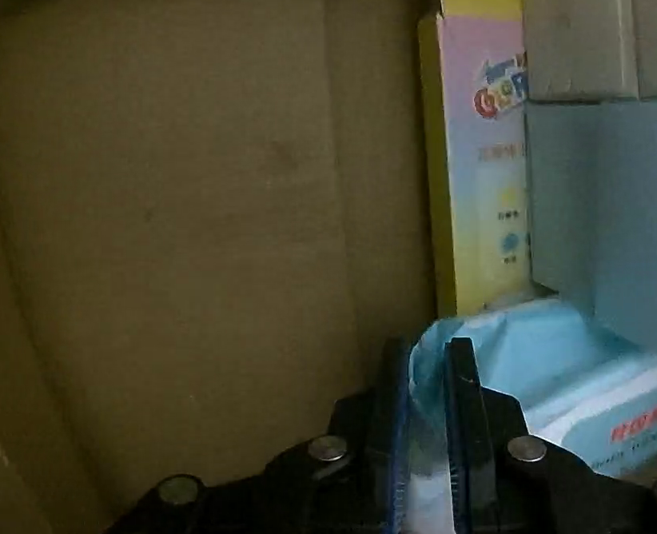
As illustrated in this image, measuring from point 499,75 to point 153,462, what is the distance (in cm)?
22.2

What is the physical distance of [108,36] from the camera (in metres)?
0.147

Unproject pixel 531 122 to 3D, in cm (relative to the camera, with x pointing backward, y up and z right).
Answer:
(-18.9, 6.1, 8.5)

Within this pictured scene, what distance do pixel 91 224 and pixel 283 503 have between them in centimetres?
13.3

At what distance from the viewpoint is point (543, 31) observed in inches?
6.71

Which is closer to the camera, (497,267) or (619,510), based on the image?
(619,510)

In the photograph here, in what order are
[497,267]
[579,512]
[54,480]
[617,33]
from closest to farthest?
[579,512], [617,33], [54,480], [497,267]

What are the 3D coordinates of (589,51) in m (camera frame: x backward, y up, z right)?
(-0.148, 0.079, 0.093)

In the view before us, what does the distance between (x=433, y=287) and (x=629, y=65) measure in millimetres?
128

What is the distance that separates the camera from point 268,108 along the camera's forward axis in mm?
170

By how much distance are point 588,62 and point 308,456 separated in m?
0.161

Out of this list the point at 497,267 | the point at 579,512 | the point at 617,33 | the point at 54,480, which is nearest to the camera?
the point at 579,512

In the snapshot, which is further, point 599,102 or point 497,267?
point 497,267

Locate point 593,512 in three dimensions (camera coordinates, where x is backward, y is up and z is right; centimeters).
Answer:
(-5.9, -3.8, 3.7)

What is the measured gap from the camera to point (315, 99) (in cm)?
17.4

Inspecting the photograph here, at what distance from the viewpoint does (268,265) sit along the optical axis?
0.187 meters

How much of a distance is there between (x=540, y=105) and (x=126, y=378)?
20.3 cm

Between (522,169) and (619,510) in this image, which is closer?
(619,510)

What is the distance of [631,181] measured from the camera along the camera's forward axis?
137mm

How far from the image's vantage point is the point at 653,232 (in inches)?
5.13

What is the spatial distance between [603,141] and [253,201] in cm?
12.8

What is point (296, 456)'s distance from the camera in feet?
0.267

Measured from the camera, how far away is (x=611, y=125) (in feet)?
0.466
